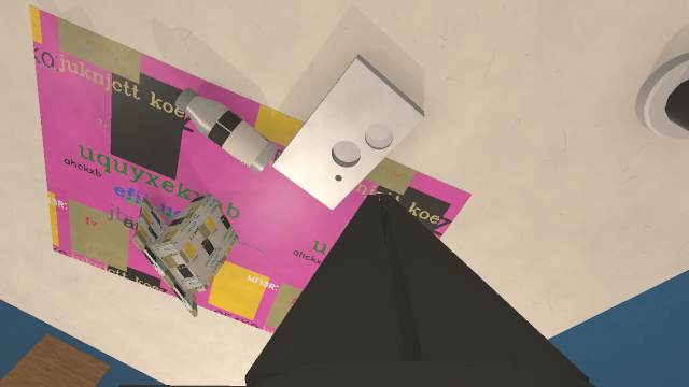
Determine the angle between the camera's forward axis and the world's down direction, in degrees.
33°

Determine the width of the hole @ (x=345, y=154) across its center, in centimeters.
4 cm

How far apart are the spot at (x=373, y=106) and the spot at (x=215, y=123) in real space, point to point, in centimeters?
19 cm

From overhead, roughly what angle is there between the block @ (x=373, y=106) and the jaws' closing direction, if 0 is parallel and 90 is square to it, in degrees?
52°

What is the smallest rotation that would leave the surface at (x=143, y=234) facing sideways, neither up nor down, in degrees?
35°

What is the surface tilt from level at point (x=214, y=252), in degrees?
90°

